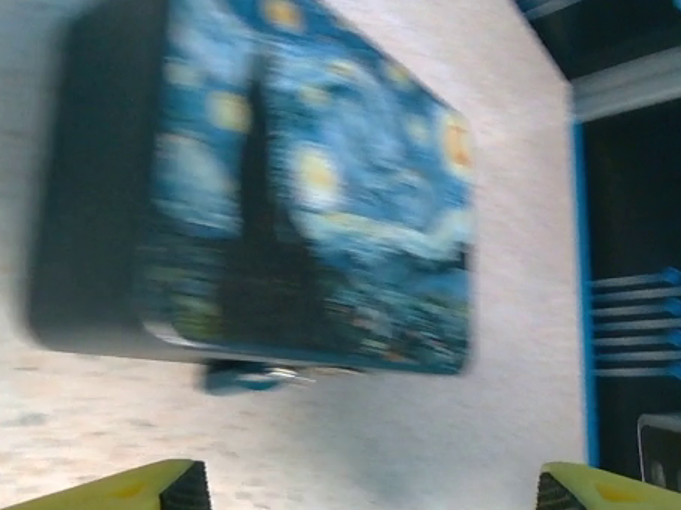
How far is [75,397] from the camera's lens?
0.198 meters

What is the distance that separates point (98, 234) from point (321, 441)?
6.69 inches

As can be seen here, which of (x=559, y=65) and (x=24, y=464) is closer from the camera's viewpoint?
(x=24, y=464)

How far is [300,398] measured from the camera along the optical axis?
281mm

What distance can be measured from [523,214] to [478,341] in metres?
0.171

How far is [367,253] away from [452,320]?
2.62 inches

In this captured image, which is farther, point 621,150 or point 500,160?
point 621,150

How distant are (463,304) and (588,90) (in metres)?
0.613

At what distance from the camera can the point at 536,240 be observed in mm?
570

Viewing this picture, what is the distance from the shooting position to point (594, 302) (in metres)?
0.709

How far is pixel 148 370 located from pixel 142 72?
0.112 meters

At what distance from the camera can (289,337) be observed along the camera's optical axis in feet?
0.577

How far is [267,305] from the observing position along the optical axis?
6.72 inches

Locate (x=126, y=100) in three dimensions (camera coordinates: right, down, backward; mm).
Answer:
(-60, -43, -166)

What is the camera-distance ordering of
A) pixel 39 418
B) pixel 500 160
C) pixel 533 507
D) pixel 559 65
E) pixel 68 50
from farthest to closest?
pixel 559 65 > pixel 500 160 > pixel 533 507 > pixel 68 50 > pixel 39 418

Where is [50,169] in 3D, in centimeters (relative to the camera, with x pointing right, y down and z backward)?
(-9.6, -2.8, -19.6)

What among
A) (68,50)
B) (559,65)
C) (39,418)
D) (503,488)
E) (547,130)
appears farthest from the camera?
(559,65)

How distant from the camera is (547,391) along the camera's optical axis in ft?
1.770

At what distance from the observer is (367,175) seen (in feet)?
0.719

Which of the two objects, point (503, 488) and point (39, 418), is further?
point (503, 488)

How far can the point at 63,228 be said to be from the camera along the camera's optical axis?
18.0cm

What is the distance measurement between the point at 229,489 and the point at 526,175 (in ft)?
1.442

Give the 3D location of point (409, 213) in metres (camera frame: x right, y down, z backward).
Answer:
(0.028, -0.017, -0.240)
